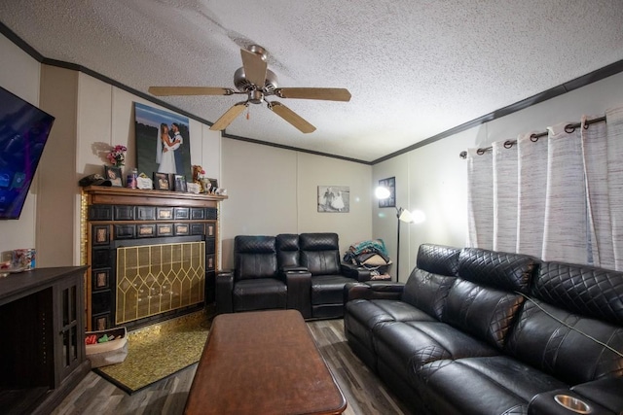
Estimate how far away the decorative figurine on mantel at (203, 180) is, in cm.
318.8
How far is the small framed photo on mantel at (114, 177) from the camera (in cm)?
238.3
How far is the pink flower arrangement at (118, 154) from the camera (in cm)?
242.4
